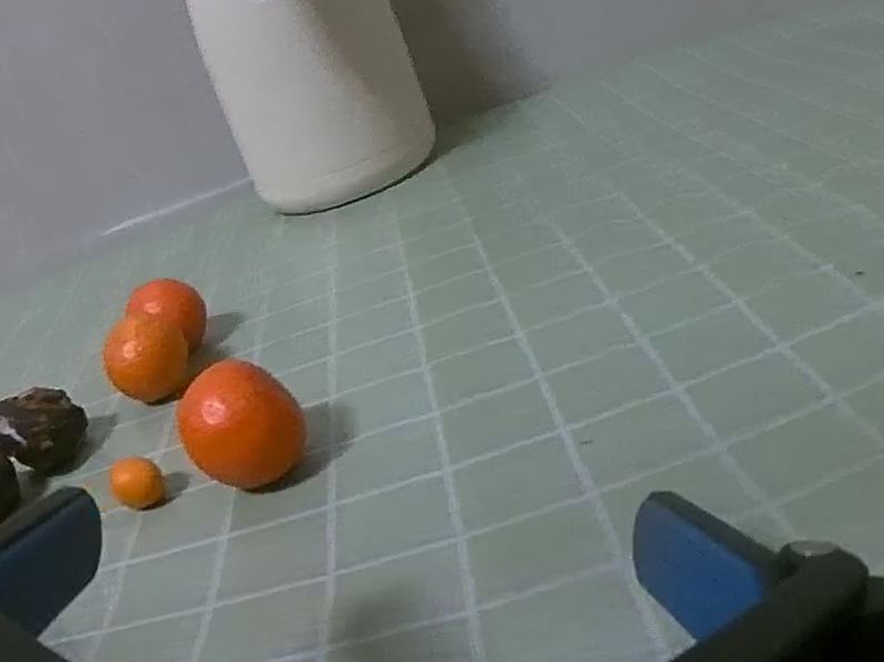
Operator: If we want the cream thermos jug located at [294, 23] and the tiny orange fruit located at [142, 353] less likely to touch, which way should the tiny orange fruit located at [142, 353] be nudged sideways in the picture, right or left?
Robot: left
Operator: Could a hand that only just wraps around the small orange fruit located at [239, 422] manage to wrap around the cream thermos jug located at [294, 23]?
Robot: no
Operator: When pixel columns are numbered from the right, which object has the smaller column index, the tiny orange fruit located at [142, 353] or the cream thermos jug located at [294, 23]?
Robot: the cream thermos jug
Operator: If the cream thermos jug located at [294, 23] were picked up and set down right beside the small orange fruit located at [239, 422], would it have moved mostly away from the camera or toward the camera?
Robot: toward the camera
